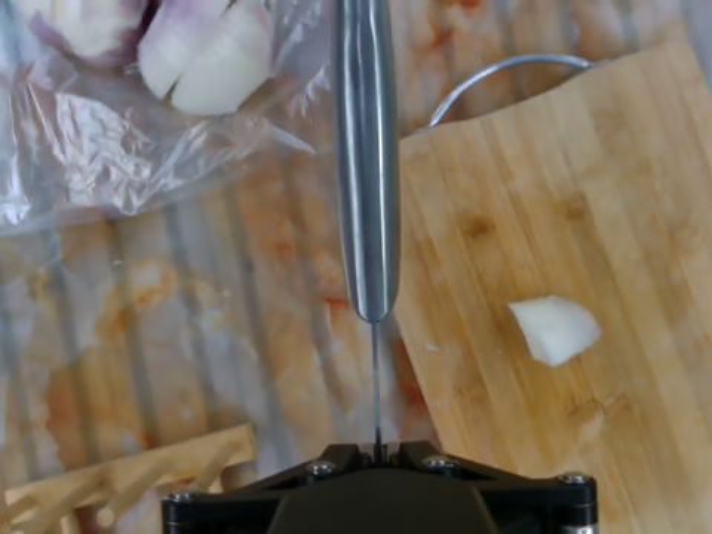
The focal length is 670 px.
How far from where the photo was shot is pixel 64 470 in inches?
17.11

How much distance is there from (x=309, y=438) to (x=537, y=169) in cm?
22.2

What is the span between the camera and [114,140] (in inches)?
17.15

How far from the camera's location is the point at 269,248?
1.428 ft

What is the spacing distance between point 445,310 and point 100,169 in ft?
0.780

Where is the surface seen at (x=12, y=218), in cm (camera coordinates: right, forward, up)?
(-22.0, 44.3, 3.1)

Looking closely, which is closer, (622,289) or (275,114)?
(622,289)

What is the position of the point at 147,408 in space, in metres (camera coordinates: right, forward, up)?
(-0.133, 0.434, -0.090)

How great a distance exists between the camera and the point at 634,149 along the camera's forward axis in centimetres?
40.9

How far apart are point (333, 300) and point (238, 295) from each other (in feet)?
0.201

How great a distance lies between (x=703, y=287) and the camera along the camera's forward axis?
405 millimetres

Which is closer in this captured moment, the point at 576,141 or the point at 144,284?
the point at 576,141

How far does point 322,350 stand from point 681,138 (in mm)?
261

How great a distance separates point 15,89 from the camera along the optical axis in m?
0.439

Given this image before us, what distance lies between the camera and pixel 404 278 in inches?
16.30

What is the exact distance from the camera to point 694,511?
39.9cm

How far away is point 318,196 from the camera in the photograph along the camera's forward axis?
43.5 centimetres

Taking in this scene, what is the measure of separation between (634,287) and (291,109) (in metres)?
0.243

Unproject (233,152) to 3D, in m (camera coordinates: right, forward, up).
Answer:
(-0.079, 0.437, 0.074)

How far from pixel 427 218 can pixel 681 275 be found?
0.160 meters

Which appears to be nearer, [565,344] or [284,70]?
[565,344]
